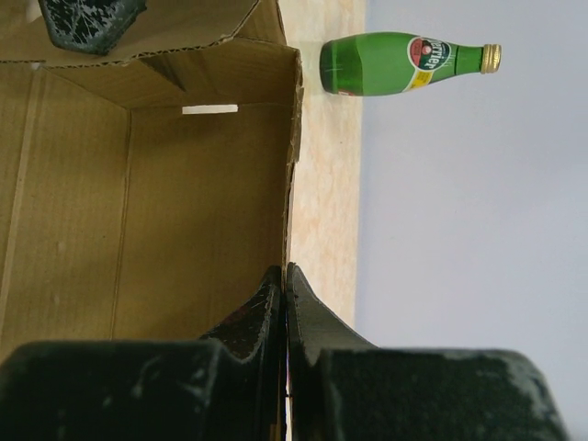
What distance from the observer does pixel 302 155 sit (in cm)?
40.2

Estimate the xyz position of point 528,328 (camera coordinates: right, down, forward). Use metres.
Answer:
(0.390, 0.174, 0.592)

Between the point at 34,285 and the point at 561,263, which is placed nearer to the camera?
the point at 34,285

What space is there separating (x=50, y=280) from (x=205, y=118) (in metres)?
0.102

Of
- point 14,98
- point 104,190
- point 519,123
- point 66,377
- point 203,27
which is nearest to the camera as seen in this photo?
point 66,377

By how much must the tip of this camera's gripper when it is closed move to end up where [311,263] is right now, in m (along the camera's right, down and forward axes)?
(0.027, 0.031, 0.314)

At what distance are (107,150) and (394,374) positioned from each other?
7.04 inches

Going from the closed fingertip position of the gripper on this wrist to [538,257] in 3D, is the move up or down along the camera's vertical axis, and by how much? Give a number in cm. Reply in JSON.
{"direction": "down", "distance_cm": 3.3}

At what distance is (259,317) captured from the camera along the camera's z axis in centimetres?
9.0

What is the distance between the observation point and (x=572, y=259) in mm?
539

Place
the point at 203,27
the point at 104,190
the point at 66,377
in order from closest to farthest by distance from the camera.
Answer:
the point at 66,377, the point at 203,27, the point at 104,190

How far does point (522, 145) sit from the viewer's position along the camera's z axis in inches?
20.92

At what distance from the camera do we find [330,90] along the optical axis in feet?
1.436

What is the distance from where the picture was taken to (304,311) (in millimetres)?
94

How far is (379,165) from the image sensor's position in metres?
0.637

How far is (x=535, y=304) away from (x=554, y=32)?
0.404 meters

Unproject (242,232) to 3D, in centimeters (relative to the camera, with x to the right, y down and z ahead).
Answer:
(-2.5, 0.5, 17.7)

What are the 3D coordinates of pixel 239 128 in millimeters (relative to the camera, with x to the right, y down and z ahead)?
(-27, -47, 177)

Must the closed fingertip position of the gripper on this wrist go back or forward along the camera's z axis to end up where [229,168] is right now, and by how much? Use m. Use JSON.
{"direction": "forward", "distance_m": 0.030}

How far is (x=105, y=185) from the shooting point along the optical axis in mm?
173

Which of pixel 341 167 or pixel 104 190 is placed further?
pixel 341 167

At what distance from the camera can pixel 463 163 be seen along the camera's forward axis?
57.5cm

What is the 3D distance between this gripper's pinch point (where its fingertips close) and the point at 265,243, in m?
0.027

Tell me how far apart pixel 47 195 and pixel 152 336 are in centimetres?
8.2

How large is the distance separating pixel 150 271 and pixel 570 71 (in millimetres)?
589

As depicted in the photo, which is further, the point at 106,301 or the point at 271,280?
the point at 106,301

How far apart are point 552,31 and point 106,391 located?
644mm
